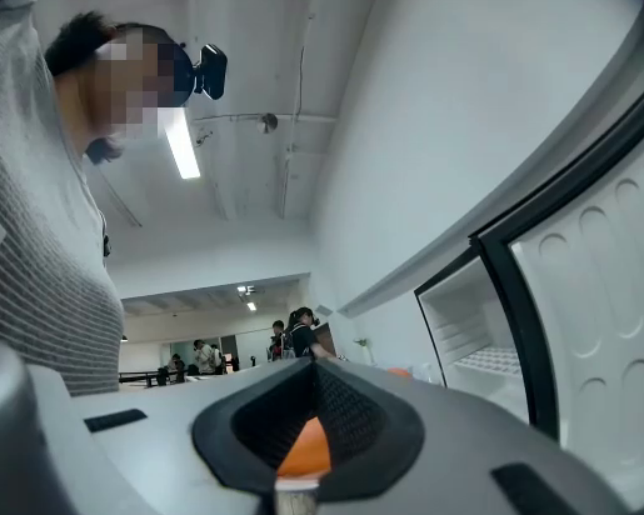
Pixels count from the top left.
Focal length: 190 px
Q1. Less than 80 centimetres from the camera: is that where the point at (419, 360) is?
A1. no

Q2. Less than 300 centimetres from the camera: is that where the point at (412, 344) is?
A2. yes

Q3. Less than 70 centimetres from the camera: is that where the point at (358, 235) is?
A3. no

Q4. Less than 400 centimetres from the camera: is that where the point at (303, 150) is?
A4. yes

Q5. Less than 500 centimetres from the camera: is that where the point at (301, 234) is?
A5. yes

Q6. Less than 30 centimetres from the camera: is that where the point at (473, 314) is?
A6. no

